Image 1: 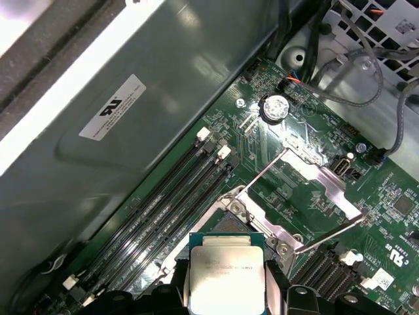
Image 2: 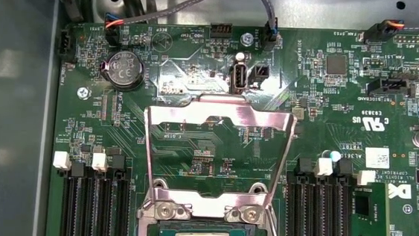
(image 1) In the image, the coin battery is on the right.
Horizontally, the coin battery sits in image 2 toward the left.
